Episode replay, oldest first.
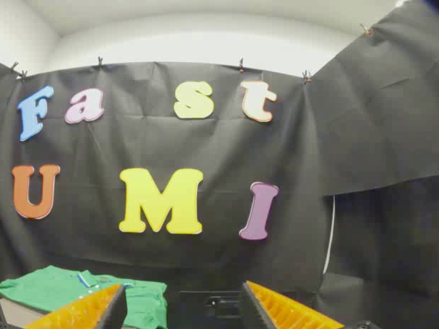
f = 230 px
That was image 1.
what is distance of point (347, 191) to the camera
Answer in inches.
approx. 30.0 inches
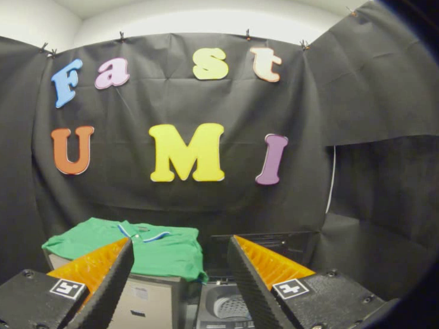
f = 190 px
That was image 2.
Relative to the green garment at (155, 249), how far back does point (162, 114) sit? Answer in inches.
approx. 17.9 inches
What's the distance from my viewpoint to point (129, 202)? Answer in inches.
approx. 36.0 inches
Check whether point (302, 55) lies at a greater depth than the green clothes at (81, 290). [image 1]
yep
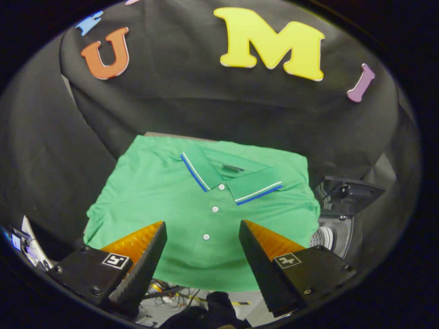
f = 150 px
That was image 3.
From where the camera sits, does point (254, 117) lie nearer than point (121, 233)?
nope
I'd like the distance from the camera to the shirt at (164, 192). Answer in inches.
approx. 8.6 inches
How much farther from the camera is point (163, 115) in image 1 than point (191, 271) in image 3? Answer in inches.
34.3 inches
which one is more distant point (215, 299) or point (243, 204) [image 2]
point (243, 204)
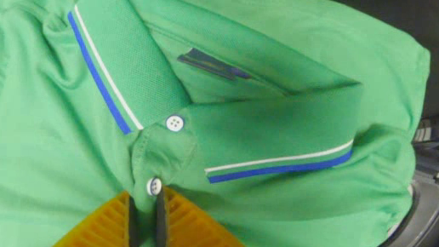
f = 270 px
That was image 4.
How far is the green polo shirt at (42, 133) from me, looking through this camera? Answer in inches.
approx. 5.7 inches
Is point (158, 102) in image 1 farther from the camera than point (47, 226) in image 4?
yep
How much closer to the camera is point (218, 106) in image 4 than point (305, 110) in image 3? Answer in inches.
14.7 inches
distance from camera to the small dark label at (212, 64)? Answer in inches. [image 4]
approx. 6.0 inches
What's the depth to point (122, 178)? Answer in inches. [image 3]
approx. 8.9 inches
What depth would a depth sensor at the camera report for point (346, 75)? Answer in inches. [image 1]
approx. 28.9 inches
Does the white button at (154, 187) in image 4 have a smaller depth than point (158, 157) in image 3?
yep
